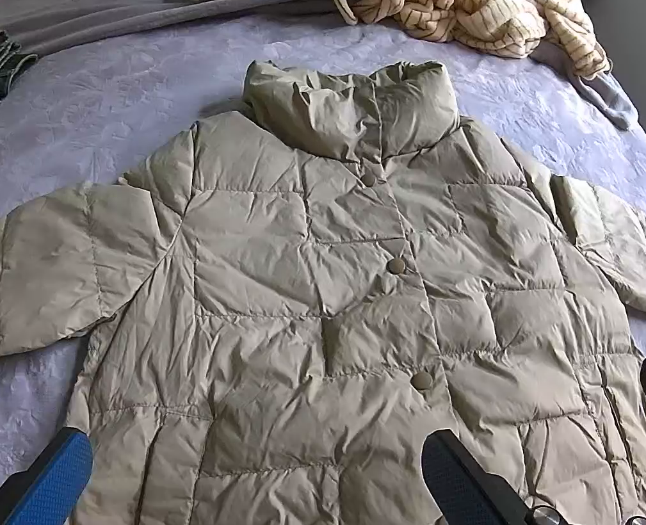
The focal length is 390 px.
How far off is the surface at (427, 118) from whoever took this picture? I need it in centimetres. 38.0cm
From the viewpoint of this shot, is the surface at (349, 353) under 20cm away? No
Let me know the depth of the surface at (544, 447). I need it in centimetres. 23.4cm
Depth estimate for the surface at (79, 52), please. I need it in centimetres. 50.2cm
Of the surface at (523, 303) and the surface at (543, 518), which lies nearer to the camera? The surface at (543, 518)
